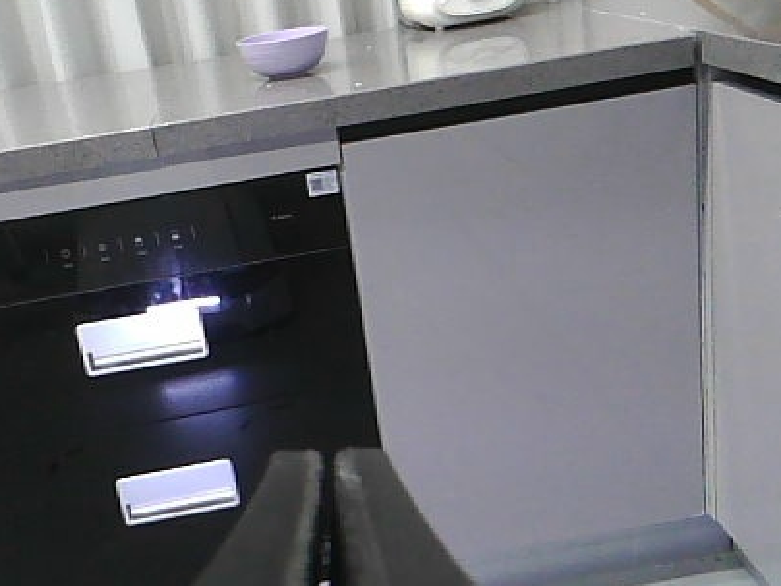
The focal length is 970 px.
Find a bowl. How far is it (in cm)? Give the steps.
Pixel: (283, 51)
Endpoints: (244, 60), (325, 48)
Apparent size = √((325 - 244)² + (60 - 48)²) = 82 px
Actual size ≈ 11.5 cm
Distance = focal length · actual size / apparent size = 970 · 11.5 / 82 = 136.0 cm
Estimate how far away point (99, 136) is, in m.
1.187
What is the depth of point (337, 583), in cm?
10.5
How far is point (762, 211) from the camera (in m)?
1.139
